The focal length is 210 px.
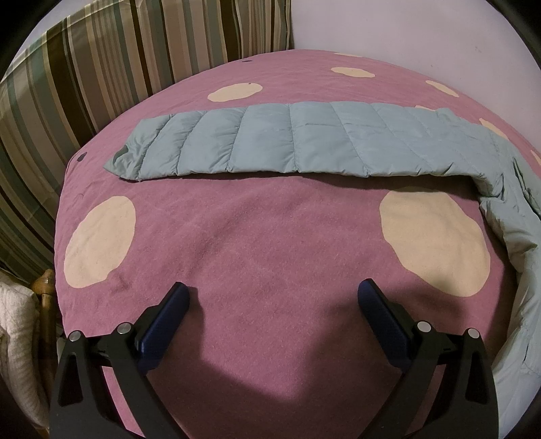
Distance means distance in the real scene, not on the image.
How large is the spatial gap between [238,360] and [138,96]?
2.317 ft

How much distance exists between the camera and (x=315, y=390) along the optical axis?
0.073 m

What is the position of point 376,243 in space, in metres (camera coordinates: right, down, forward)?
(0.064, 0.010, 0.117)

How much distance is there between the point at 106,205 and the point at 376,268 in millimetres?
244

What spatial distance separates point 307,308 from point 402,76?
62.5cm

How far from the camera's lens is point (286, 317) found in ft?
0.317

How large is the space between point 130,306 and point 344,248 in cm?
13.8

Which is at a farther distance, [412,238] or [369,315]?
[412,238]

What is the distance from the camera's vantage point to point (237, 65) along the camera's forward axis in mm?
506

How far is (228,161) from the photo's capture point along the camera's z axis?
6.50 inches

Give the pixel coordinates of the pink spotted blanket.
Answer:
(270,236)

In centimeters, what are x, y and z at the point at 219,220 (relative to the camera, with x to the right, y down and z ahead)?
(-3.6, -0.4, 13.7)

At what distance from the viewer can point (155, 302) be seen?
10.3cm

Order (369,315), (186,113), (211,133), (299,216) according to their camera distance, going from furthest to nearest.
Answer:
(186,113) > (211,133) > (299,216) > (369,315)

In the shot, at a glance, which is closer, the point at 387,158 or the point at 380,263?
the point at 380,263

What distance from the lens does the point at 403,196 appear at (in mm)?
138

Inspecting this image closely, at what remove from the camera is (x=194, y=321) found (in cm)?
9.7

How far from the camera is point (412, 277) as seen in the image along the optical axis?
0.100 meters
